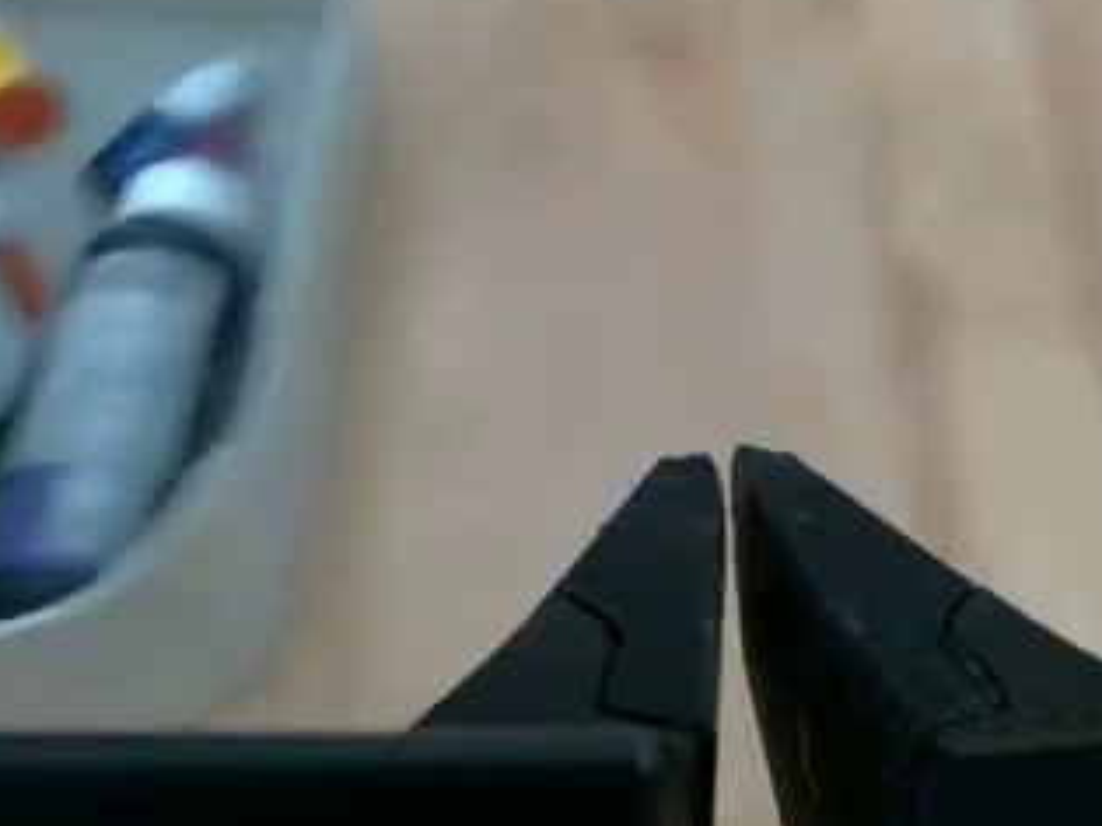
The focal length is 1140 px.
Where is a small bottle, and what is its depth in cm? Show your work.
Location: (162, 288)
Edges: (44, 370), (190, 429)
Size in the image = sqrt((190 - 44)^2 + (429 - 370)^2) = 157 px
Real size: about 2.8 cm
Depth = focal length * real size / size in the image = 1140 * 2.8 / 157 = 20.3 cm
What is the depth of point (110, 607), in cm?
14.2
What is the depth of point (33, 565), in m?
0.182
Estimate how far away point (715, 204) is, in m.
0.278
